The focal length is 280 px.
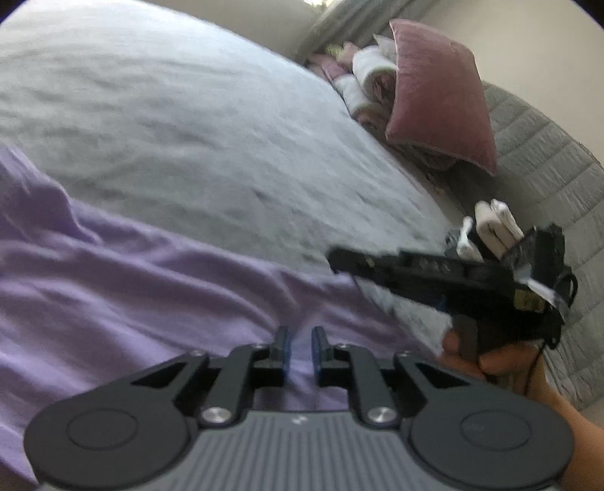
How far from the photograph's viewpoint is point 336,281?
8.51 inches

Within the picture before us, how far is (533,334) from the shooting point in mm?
153

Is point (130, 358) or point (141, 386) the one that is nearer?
point (141, 386)

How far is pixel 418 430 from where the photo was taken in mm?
52

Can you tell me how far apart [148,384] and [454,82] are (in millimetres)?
1056

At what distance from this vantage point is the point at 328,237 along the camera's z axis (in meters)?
0.266

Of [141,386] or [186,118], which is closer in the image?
[141,386]

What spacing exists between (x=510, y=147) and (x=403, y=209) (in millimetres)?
875

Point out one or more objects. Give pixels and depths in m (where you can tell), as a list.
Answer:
- pink pillow [437,91]: 0.694 m
- grey bed [189,132]: 0.238 m
- grey quilted headboard [546,170]
- pale purple garment [131,295]: 0.114 m

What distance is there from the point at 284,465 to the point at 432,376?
5.8 centimetres

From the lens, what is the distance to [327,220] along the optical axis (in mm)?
287

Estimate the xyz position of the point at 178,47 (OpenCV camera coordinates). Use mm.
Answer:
(-250, -448, 410)

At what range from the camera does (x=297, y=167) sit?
32.8 cm

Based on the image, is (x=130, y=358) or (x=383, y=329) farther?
(x=383, y=329)

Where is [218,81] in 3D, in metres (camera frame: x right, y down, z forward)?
(-0.136, -0.305, 0.382)

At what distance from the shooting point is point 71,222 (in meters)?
0.103

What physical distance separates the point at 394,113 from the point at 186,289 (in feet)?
2.902

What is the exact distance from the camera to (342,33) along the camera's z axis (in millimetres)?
1645
